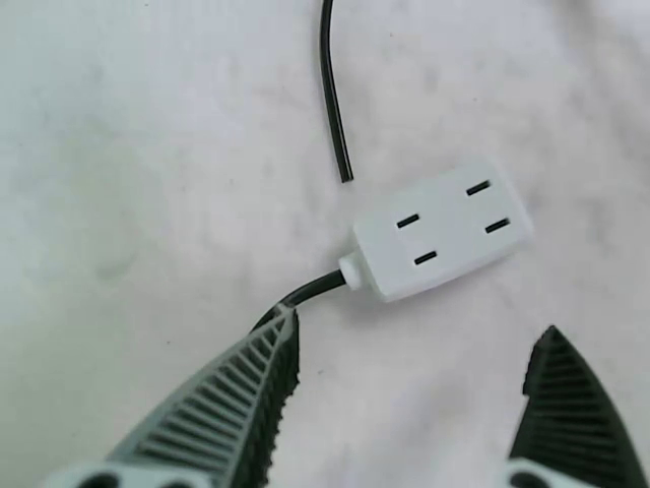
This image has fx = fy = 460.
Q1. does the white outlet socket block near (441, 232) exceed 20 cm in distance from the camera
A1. no

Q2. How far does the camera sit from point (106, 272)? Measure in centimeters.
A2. approximately 16.8 cm

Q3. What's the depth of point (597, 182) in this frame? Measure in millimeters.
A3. approximately 140 mm

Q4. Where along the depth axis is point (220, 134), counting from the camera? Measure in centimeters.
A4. approximately 16.3 cm

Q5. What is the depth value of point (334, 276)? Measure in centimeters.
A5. approximately 14.7 cm

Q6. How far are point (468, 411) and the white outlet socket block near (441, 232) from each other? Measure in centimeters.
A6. approximately 5.8 cm

